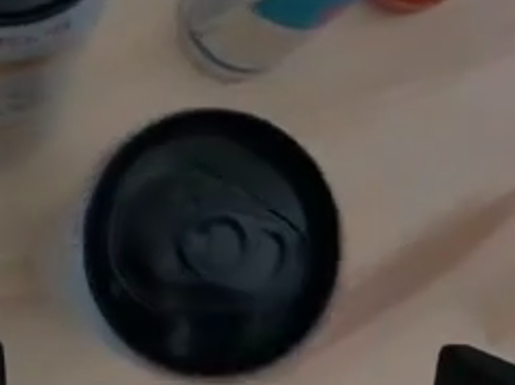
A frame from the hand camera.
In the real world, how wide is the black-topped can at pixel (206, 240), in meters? approx. 0.054m
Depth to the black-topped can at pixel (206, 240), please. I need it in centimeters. approx. 13.6cm
